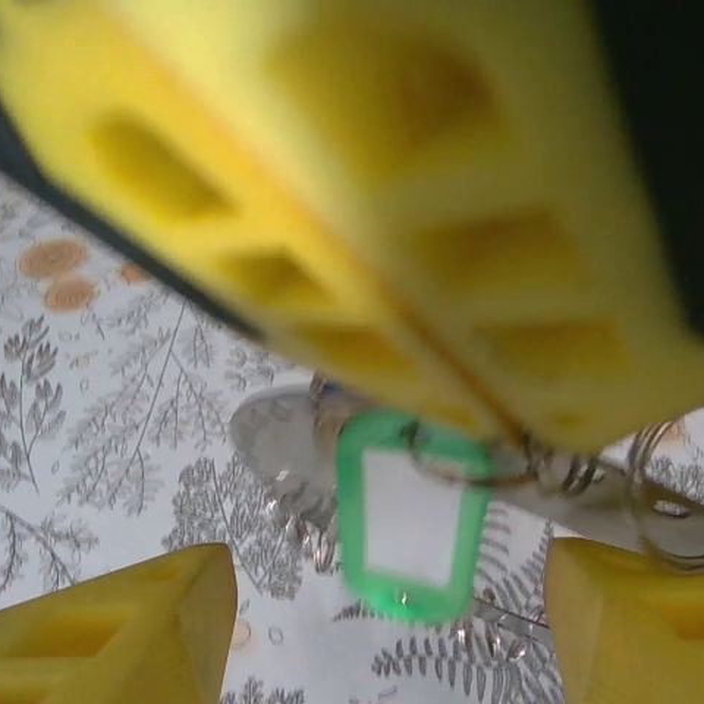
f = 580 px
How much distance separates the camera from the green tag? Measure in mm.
103 millimetres.
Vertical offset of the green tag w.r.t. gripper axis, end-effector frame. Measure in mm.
Nudge it 9 millimetres down.
